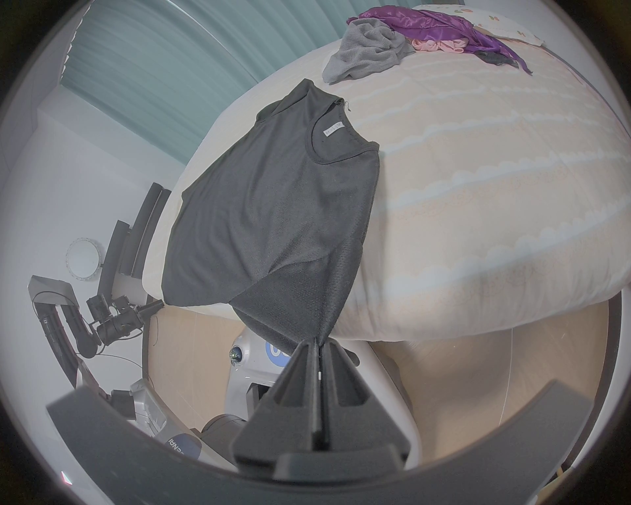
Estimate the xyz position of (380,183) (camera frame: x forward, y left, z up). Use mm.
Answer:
(165, -69, 72)

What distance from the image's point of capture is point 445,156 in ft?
0.441

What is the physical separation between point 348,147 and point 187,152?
2.701m

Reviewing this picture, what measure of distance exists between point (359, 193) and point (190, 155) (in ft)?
9.158

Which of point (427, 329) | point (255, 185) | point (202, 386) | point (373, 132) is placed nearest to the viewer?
point (427, 329)

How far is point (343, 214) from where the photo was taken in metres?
0.162

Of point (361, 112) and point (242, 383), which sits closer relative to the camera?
point (361, 112)

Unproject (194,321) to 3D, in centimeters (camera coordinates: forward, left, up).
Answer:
(104.0, 88.7, -50.4)

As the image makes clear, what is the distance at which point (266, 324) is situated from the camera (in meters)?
0.148

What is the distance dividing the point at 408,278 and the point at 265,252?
155 millimetres

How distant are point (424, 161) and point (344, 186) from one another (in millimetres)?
90

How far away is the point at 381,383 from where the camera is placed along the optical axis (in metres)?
0.253

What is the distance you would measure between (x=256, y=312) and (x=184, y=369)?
1.480 meters

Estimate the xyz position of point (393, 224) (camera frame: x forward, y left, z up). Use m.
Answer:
(0.147, -0.072, 0.026)

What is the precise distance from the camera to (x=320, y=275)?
145mm

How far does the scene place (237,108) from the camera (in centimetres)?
74.4

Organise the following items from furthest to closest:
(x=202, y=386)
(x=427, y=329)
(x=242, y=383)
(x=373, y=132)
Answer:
1. (x=202, y=386)
2. (x=242, y=383)
3. (x=373, y=132)
4. (x=427, y=329)

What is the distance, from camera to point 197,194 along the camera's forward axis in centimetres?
43.7

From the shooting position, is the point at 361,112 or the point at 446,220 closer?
the point at 446,220

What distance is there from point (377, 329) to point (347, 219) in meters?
0.105

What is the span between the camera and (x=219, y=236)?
272 millimetres

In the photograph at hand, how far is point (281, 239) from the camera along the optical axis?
0.639 feet
